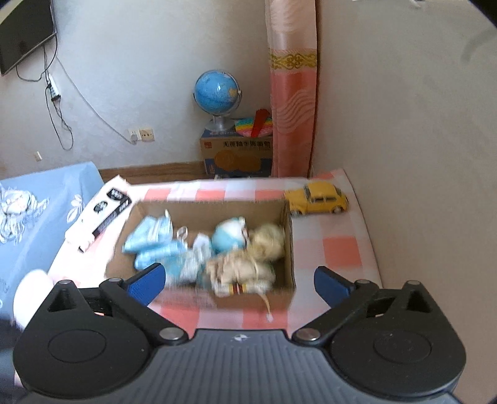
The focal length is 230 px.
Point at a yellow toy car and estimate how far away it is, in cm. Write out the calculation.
Position in the image: (317, 197)
Opposite edges: (315, 181), (317, 213)
Apparent size = sqrt((317 - 315)^2 + (213 - 181)^2) = 32 px
Real size: about 5.3 cm
Distance from the camera = focal length * real size / apparent size = 230 * 5.3 / 32 = 38.1 cm
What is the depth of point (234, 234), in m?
0.299
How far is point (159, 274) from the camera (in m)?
0.119
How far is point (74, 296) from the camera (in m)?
0.069
